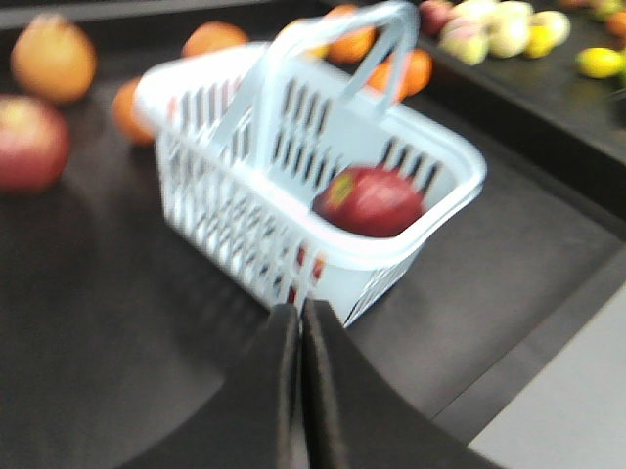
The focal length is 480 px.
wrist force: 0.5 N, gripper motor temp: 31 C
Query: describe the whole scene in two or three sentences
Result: A light blue-white slotted basket with handles stands on a dark surface and holds a round red item. Orange and red fruit-like items lie behind it and to the left, and a blurry group of yellow, red and greenish ones is at the top right. Dark gripper tips poke in from the bottom of the frame.
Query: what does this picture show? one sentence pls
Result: A pale plastic basket with a red fruit-like item inside sits on a dark surface, with more colourful round fruit-like items around it.
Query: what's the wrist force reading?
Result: The wrist force reads 0.5 N.
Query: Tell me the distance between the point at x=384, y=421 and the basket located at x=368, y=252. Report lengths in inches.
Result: My estimate is 9.9 inches.
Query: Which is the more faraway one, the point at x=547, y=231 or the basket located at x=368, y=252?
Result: Farther: the point at x=547, y=231
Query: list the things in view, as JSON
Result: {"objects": ["light blue-white plastic basket", "red round item in the basket", "orange round items", "red round item at the left", "yellow, red and greenish fruit-like items at the top right", "dark surface", "dark gripper tips"]}
